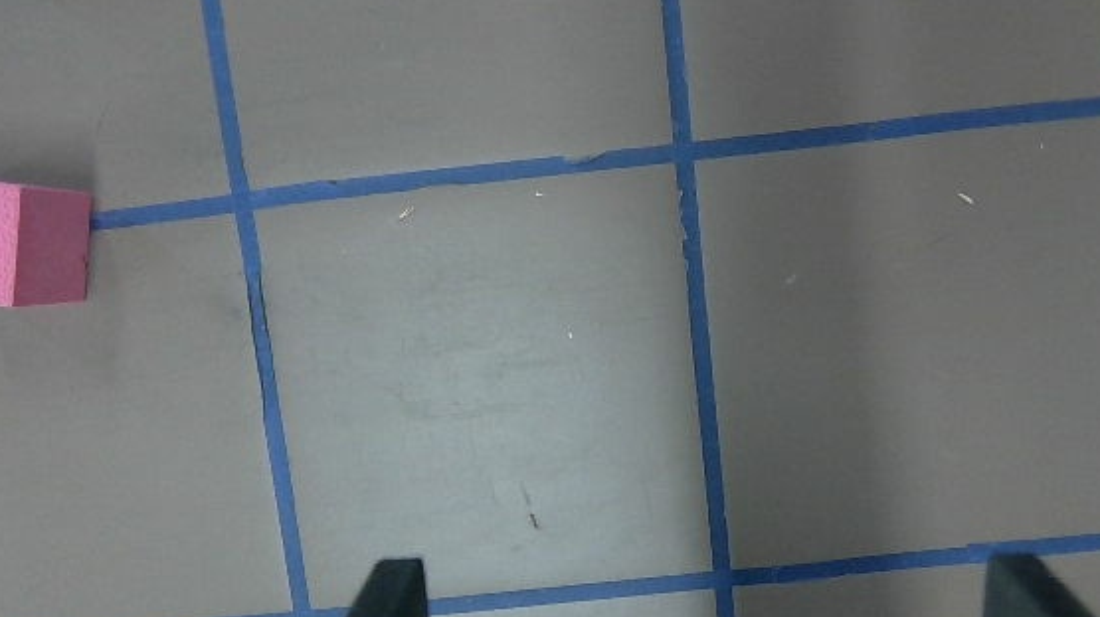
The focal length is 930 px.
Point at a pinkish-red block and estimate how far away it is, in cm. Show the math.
Pixel: (38, 226)
Edge pixels: (39, 188), (39, 303)
Size in the image = 303 - 188 = 115 px
Actual size ~ 5.8 cm
Distance = focal length * actual size / size in the image = 930 * 5.8 / 115 = 46.9 cm
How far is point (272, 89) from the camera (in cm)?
49.4
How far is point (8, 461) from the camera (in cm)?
52.3
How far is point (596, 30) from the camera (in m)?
0.488
